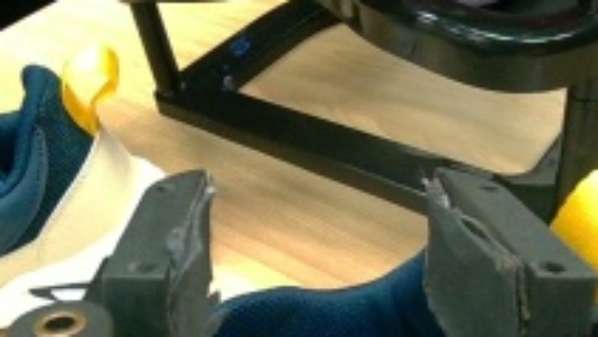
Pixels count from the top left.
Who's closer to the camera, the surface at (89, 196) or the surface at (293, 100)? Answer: the surface at (89, 196)
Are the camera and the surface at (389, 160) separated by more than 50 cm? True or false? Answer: false
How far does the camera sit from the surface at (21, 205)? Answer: 22 cm
